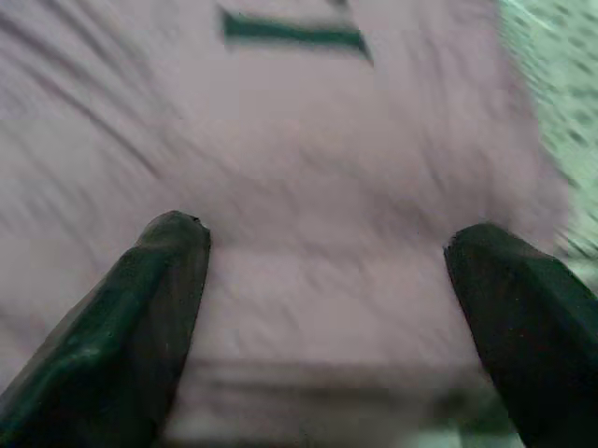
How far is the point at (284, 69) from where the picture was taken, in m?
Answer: 0.106 m
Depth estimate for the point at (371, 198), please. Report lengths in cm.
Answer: 10.2 cm
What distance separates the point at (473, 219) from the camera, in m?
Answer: 0.105 m
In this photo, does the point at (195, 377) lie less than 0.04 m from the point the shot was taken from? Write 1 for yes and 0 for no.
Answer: 0
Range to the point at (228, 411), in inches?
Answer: 3.3 in
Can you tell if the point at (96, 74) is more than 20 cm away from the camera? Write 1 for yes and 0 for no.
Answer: 0
